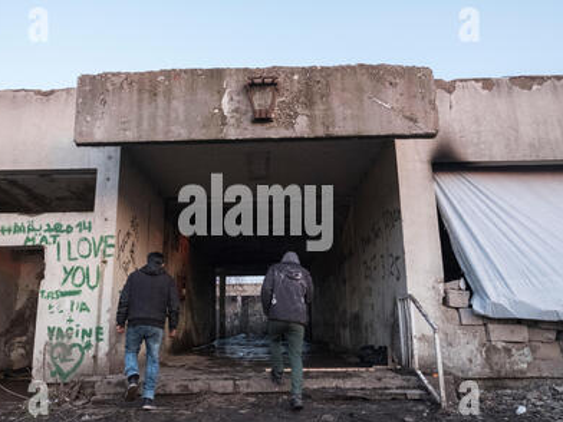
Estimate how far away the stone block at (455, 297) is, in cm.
580.9
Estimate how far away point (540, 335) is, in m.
5.637
